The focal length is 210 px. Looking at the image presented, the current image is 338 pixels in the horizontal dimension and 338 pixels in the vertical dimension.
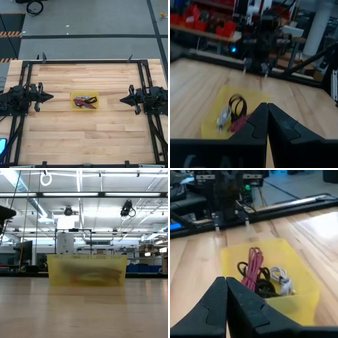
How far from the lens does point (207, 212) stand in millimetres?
1060

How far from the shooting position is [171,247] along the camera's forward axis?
65.3cm

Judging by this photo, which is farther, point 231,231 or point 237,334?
point 231,231

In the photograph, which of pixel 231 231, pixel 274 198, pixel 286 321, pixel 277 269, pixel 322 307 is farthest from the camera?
pixel 274 198

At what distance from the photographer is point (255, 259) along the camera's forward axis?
397 millimetres

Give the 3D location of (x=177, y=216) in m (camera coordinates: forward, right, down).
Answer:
(0.712, -0.280, -0.138)

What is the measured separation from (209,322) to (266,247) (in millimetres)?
370

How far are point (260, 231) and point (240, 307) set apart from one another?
23.59 inches

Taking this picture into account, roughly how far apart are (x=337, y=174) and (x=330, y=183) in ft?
0.64

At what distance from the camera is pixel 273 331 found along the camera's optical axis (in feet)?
0.18

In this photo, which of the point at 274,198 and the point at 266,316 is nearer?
the point at 266,316

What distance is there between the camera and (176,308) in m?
0.37

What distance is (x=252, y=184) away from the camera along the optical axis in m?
0.56

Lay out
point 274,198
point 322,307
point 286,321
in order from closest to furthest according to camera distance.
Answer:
1. point 286,321
2. point 322,307
3. point 274,198

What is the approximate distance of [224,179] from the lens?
1.659ft

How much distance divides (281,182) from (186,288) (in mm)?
5365

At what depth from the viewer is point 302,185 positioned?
15.758 feet

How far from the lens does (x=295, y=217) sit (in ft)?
2.44

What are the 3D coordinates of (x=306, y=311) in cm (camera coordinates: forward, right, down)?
(28.1, 6.3, 7.2)

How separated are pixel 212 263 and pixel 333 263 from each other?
266 millimetres

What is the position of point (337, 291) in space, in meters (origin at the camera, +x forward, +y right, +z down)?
(0.376, 0.133, 0.061)

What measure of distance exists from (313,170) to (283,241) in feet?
18.34
